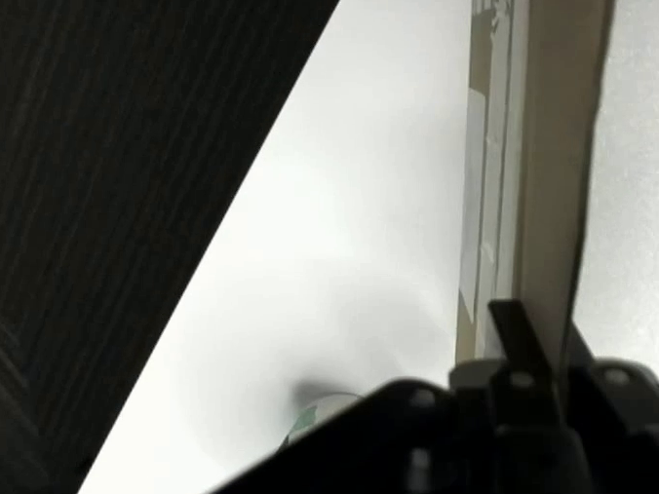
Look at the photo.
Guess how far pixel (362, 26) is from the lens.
Roughly 0.35 m
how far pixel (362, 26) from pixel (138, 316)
Roughly 1.10 m
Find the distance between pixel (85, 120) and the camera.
Roughly 1.25 m
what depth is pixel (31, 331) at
Roughly 1.42 m
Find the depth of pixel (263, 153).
Roughly 0.38 m
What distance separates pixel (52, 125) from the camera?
Roughly 1.26 m
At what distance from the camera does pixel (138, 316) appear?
Roughly 1.36 m
